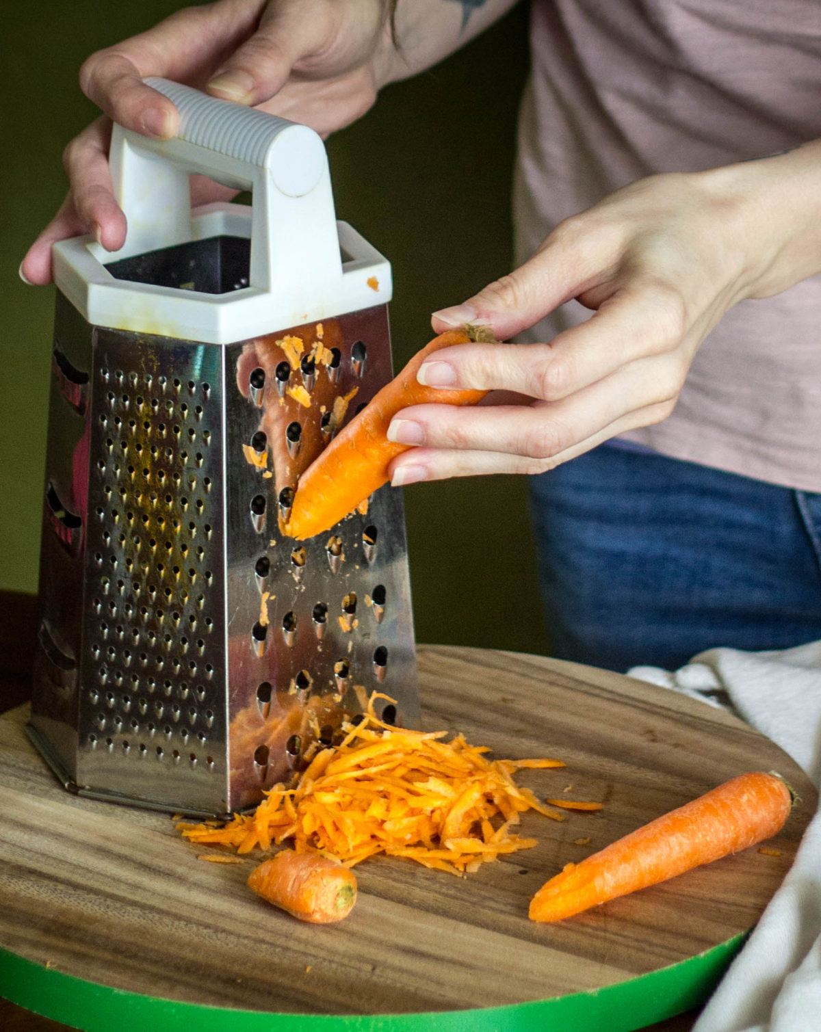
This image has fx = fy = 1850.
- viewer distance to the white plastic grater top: 0.57 m.
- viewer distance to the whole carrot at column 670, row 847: 0.57 m.
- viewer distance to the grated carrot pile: 0.59 m.
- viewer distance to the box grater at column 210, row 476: 0.58 m.
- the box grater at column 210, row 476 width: 0.11 m.
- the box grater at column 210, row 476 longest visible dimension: 0.23 m.
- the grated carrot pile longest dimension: 0.12 m.
